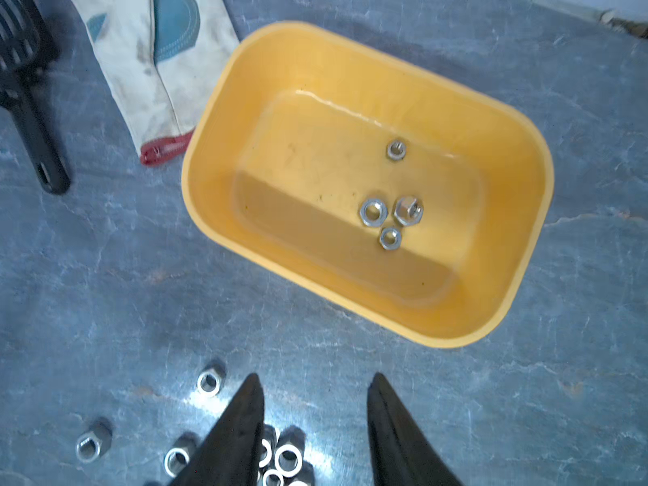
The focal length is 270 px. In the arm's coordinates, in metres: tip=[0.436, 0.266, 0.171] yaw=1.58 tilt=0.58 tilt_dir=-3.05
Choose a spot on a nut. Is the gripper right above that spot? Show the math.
Nut: pixel (93, 444)
Going straight down, the gripper lands at: (322, 318)
Gap right in the picture ≈ -0.205 m
Gap up in the picture ≈ -0.107 m
Picture right, in the arm's axes = (cos(yaw), sin(yaw)) = (cos(1.58), sin(1.58)) = (-0.009, 1.000)
Picture up, in the arm's axes = (-sin(yaw), cos(yaw)) = (-1.000, -0.009)
Move = gap right × picture right + gap up × picture up = -0.205 × (-0.009, 1.000) + (-0.107) × (-1.000, -0.009) = (0.109, -0.204) m
New position = tip + move = (0.436, 0.266) + (0.109, -0.204) = (0.545, 0.062) m
Length of the move = √(0.109² + (-0.204)²) = 0.231 m
Lined up (within 0.02 m)? 0.231 ≥ 0.02, so no
